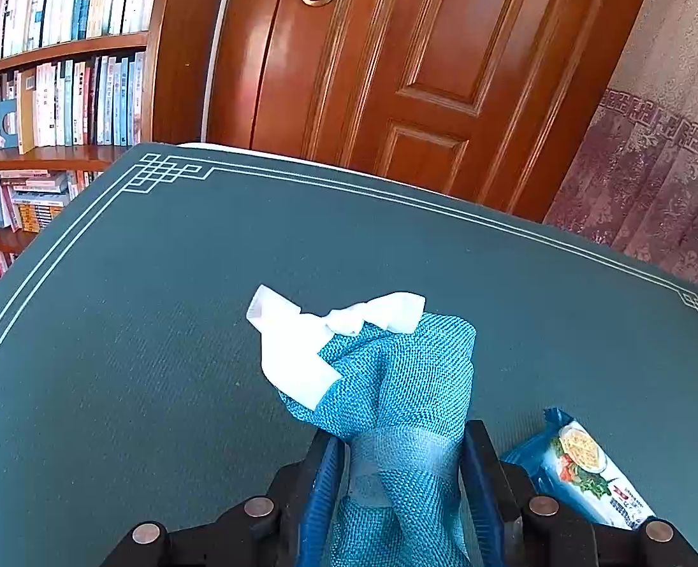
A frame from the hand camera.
Looking at the spot at pixel (292,349) and the spot at pixel (176,85), the camera sits closer to the spot at pixel (292,349).
Measured from the camera, the farther of the spot at pixel (109,495) and the spot at pixel (493,356) is the spot at pixel (493,356).
The spot at pixel (625,450) has a depth from the camera of 18.7 cm.
Along the camera's viewing axis, the spot at pixel (404,553) is 7.5 cm out.
The camera's distance to the spot at pixel (482,467) comes out to 8.1 cm.
The distance of the spot at pixel (292,349) from the spot at pixel (625,450) is about 22.6 cm.
